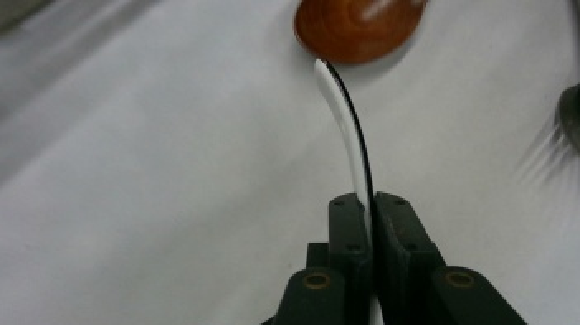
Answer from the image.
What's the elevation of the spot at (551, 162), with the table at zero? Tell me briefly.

Its height is 0 in.

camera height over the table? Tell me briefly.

The camera is at 6 in.

